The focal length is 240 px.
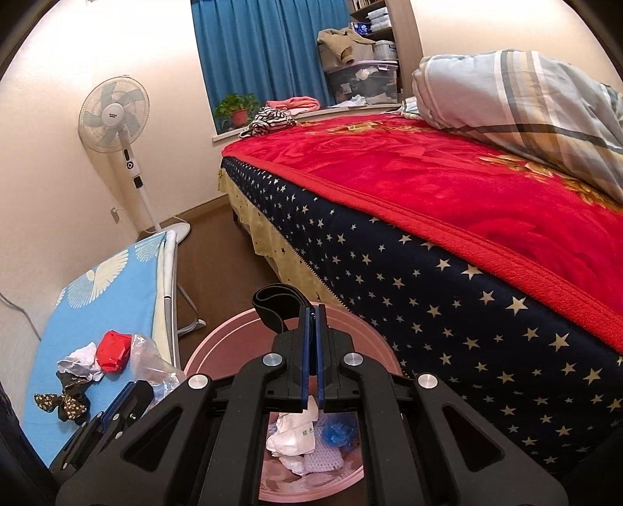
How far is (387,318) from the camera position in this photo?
0.228 meters

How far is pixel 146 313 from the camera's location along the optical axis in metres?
0.314

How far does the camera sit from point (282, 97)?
6.378ft

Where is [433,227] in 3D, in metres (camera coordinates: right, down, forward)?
(0.092, -0.022, 0.164)

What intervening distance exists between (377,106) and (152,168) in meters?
1.902

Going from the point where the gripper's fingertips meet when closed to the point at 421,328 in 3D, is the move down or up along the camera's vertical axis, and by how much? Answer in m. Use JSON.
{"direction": "down", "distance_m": 0.025}

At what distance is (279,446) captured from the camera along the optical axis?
315 mm

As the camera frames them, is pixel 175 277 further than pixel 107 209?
No

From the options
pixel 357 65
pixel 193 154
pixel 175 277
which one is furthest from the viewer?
pixel 357 65

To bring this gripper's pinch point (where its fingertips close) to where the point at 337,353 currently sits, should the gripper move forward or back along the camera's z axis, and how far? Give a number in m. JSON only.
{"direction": "back", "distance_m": 0.047}

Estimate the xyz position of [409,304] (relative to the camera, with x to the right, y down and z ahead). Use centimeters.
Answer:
(8.3, 4.1, 18.9)

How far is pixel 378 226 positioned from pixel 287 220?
0.197m

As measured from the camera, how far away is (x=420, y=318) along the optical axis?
0.180m

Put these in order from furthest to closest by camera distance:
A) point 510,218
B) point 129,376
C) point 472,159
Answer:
point 472,159
point 129,376
point 510,218

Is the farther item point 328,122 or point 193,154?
point 193,154

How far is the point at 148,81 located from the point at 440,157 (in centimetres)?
169.5

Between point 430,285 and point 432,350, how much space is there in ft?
0.205

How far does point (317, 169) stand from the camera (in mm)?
333

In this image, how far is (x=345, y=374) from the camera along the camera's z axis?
0.234 feet

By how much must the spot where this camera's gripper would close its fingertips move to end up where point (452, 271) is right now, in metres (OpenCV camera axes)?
(0.095, -0.026, 0.014)

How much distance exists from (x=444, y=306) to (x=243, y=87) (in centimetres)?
238.9

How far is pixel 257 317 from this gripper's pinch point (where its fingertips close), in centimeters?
20.7

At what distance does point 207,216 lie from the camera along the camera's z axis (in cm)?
153.3

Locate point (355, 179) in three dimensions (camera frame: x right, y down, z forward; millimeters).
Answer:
(52, -90, 269)

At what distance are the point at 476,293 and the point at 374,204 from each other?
12.4 centimetres

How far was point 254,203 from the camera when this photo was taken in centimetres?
54.3

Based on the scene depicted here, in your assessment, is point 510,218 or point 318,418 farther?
point 318,418
